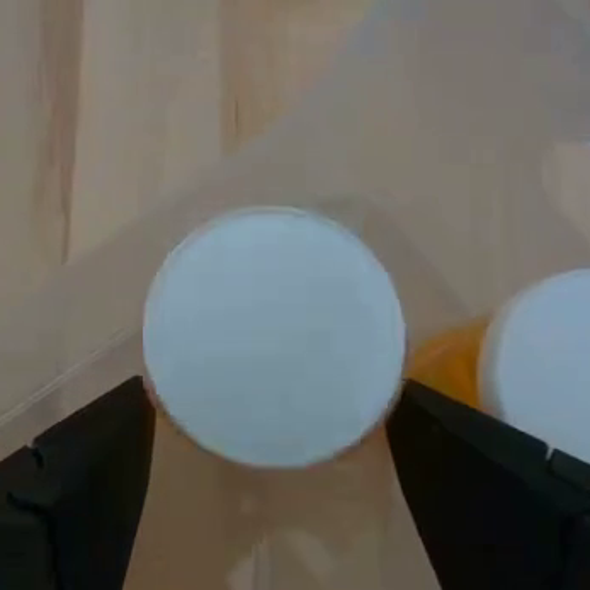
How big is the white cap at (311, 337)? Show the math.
Physical size ≈ 3.9 cm
Edge pixels: (143, 337), (405, 337)
Size in pixels = 405 − 143 = 262 px
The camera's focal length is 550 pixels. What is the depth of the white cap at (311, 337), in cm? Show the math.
Distance from the camera = focal length × physical size ÷ size in pixels = 550 × 3.9 ÷ 262 = 8.2 cm
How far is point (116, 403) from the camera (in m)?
0.090
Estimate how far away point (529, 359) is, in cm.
10.2
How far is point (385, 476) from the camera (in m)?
0.169
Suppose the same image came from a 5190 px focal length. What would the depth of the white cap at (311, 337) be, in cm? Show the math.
Distance from the camera = focal length × physical size ÷ size in pixels = 5190 × 3.9 ÷ 262 = 77.3 cm
